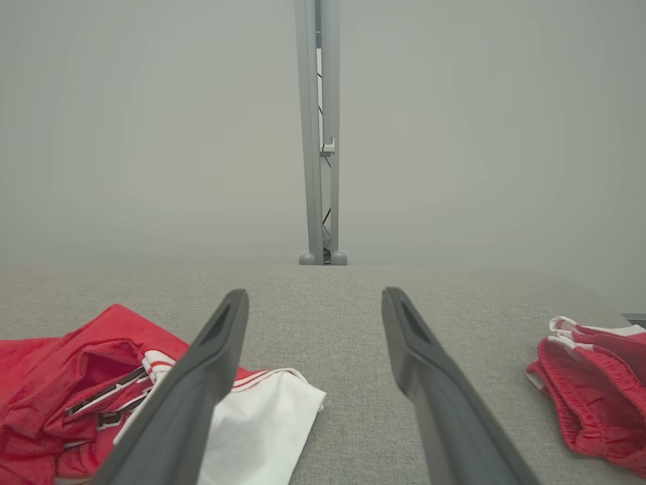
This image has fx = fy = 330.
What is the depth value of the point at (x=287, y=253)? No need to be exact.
31in
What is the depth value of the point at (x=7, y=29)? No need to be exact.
24in
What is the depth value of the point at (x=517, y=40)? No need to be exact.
24in
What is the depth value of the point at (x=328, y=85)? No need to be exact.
26in
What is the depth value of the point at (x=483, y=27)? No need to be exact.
24in
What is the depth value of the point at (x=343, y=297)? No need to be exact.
16in
